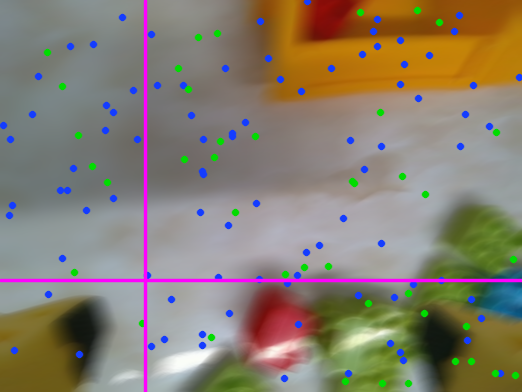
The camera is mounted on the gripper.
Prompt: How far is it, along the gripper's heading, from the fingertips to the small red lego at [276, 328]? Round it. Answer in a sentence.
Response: Along the tool axis, the small red lego at [276, 328] sits beyond the tool tip by 4 cm.

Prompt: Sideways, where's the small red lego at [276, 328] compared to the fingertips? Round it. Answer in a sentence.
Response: The lateral shift required before the jaws line up with the small red lego at [276, 328] is 1 cm to the right.

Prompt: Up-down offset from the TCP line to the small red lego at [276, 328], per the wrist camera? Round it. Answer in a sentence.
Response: The up/down offset of the small red lego at [276, 328] from the tool axis, in the gripper frame, is 5 cm down.

